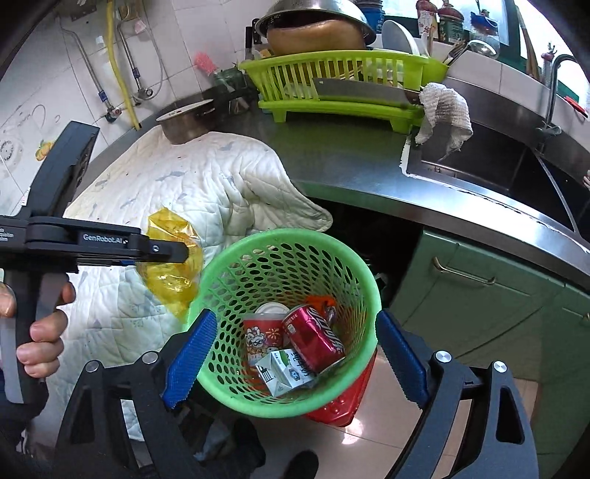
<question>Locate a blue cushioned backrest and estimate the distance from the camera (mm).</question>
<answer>Not in this picture.</answer>
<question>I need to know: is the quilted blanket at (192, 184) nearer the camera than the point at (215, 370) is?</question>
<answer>Nope.</answer>
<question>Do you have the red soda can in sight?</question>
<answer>Yep.</answer>
